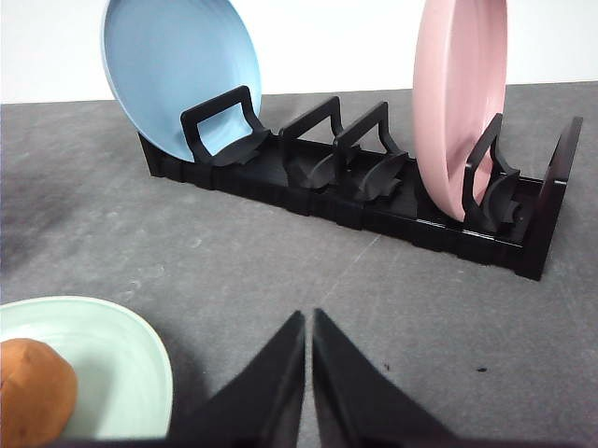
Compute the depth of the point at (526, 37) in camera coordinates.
~24.9in
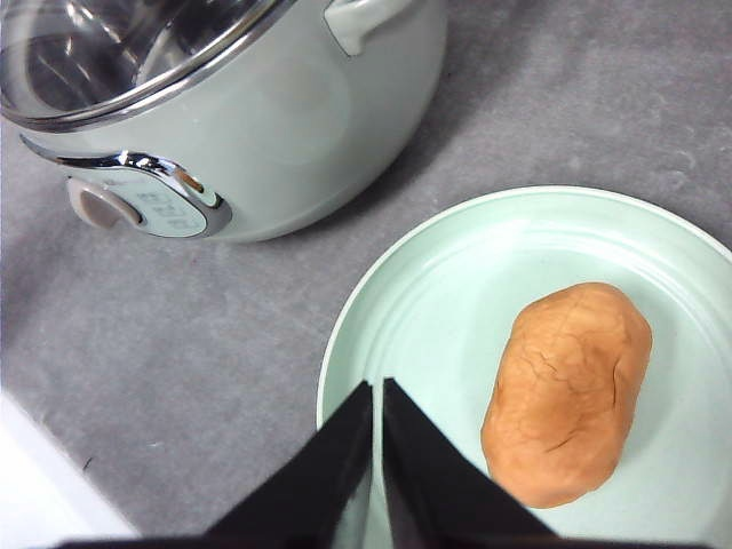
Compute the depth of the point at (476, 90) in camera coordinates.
~12.6in
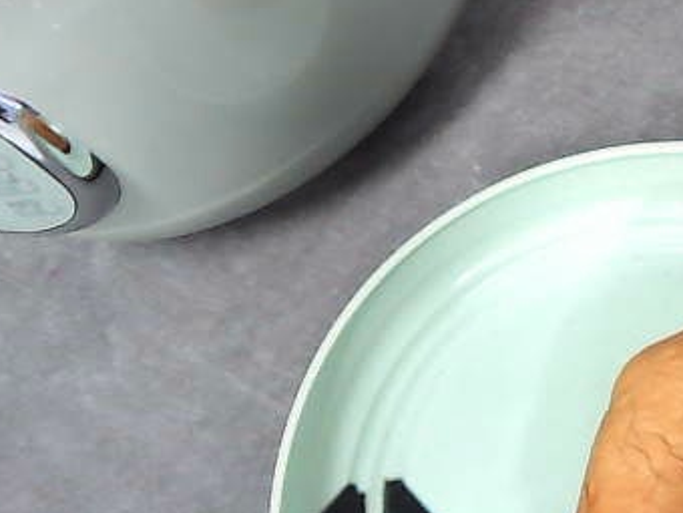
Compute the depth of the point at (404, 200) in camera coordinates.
~12.1in
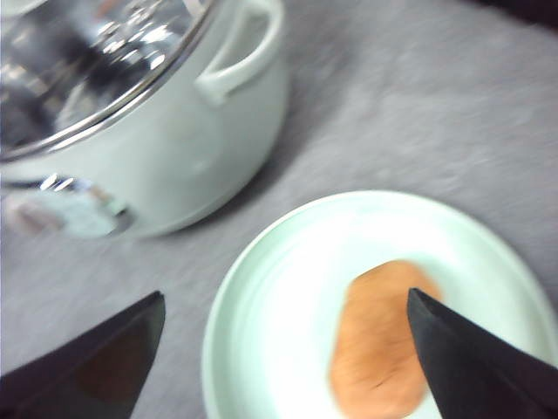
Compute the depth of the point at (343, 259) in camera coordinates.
~10.9in
